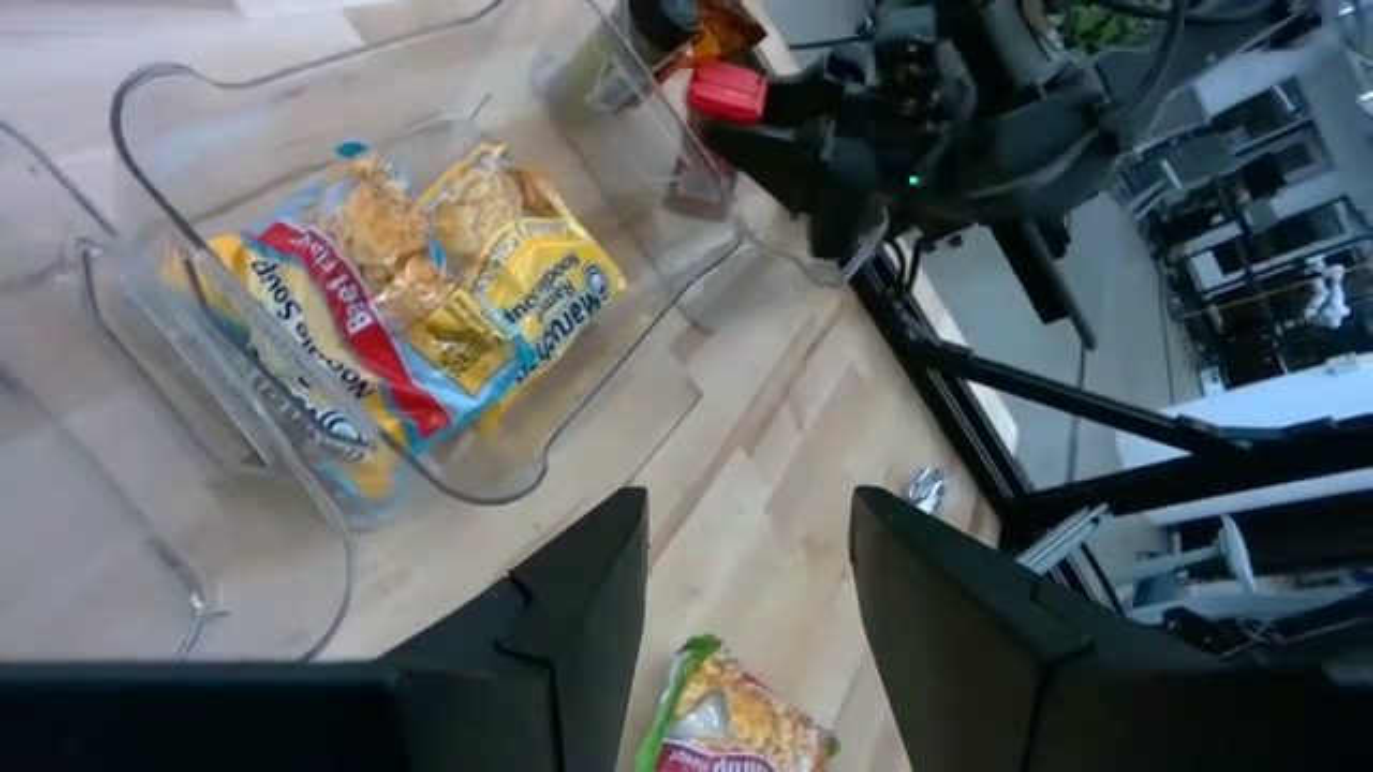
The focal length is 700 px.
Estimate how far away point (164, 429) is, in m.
0.26
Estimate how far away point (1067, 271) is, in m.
1.08
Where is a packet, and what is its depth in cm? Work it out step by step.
Pixel: (522, 249)
Endpoints: (440, 176), (576, 336)
Apparent span = √((576 − 440)² + (336 − 176)²) = 210 px
True span ≈ 10.4 cm
Distance from the camera = focal length × true span ÷ apparent span = 700 × 10.4 ÷ 210 = 34.7 cm
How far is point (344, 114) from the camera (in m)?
0.36
